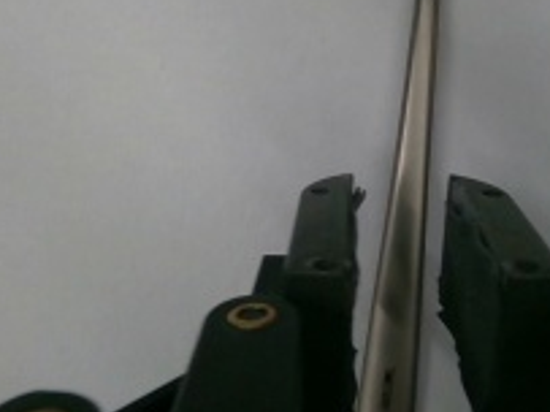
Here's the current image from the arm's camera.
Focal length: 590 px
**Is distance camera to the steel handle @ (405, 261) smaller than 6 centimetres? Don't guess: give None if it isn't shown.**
No

